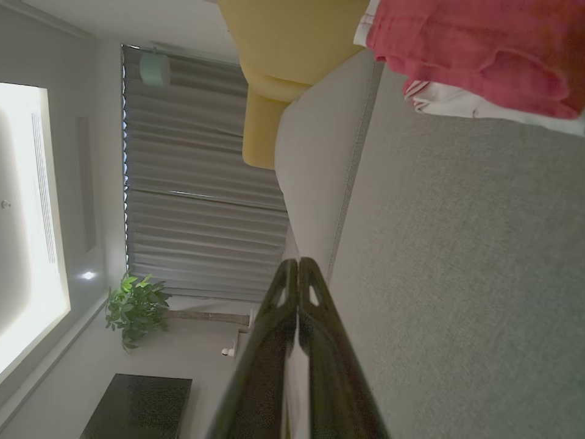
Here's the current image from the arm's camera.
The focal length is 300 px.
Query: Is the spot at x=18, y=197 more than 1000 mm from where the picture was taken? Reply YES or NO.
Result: YES.
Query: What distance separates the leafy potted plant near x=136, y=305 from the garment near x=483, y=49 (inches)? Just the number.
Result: 146.3
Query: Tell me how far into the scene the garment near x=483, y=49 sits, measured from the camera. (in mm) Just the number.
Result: 117
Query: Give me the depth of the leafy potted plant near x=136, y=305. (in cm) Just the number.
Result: 322.1
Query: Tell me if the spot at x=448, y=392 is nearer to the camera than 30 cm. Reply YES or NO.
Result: YES.
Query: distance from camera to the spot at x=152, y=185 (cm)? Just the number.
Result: 367.8
